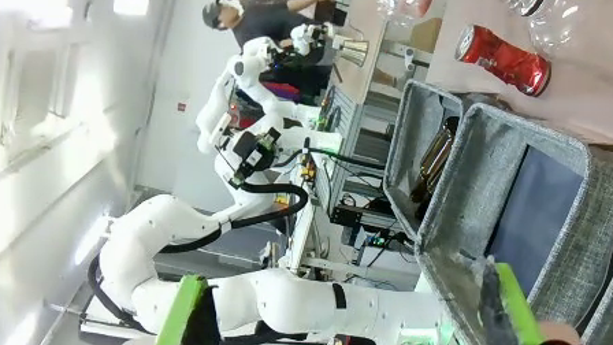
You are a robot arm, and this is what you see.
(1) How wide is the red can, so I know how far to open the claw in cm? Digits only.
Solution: 5.1
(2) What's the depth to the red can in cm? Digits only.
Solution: 60.6
